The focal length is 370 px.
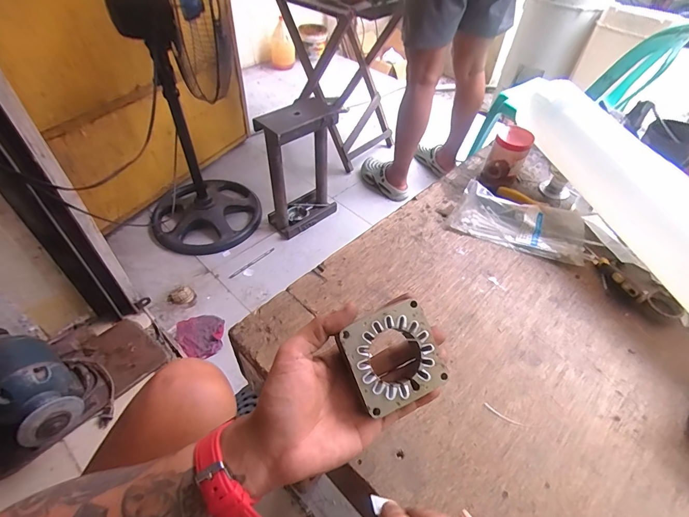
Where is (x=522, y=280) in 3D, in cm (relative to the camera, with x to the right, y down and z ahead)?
(24.5, 3.0, 51.1)

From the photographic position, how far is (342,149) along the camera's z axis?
5.458ft

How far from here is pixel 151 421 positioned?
0.343 metres

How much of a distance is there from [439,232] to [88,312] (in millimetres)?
983

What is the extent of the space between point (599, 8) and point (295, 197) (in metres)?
1.909

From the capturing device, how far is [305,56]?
5.202ft

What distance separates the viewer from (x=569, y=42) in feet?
7.037

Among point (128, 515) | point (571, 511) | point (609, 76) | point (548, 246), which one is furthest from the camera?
point (609, 76)

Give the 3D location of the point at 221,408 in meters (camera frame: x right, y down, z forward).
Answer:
(-0.123, 0.149, 0.371)

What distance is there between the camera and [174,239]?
1502mm

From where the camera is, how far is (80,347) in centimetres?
97.3

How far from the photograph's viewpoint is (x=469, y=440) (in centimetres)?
37.0

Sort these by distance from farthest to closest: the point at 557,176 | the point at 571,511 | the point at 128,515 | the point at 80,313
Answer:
the point at 80,313 > the point at 557,176 > the point at 571,511 > the point at 128,515

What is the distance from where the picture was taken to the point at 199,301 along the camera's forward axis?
1289 mm

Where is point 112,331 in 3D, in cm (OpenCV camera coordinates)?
(-62.9, 19.9, 100.8)

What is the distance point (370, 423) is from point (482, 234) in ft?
1.207

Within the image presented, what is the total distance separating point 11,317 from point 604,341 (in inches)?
46.26

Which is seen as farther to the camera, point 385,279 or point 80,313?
point 80,313

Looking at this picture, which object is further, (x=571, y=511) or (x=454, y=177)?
(x=454, y=177)

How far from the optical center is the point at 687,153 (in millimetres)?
660

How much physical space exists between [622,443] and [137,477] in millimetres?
447

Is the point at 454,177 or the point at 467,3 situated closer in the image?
the point at 454,177

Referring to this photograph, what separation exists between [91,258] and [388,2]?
1.152 metres
